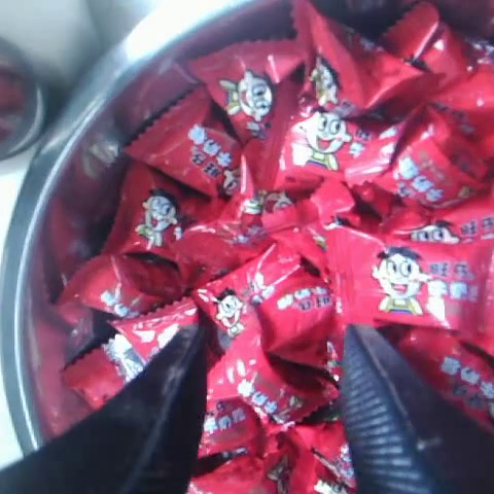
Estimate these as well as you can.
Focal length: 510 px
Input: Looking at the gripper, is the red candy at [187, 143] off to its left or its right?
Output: left
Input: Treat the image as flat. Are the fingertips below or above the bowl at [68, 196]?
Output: Below.
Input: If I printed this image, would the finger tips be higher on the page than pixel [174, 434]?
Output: Yep.
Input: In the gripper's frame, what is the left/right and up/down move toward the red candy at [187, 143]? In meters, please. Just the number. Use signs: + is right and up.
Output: -0.024, 0.044
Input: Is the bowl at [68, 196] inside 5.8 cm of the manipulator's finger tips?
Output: Nope.
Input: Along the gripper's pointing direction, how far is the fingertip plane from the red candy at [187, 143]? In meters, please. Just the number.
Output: 0.038
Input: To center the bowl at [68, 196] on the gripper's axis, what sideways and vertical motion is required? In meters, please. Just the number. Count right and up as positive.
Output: -0.058, 0.030
